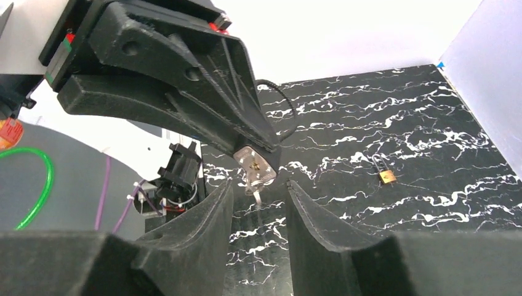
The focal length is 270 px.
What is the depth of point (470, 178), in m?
0.599
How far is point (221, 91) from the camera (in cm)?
14.9
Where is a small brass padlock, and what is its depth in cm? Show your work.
Position in the image: (386, 176)
Edge pixels: (376, 154), (390, 182)
Span in pixels = √((390 − 376)² + (182 − 154)²) = 31 px
Actual span ≈ 7.3 cm
Depth = focal length × actual span / span in pixels = 270 × 7.3 / 31 = 63.6 cm
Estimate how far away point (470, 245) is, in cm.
3.3
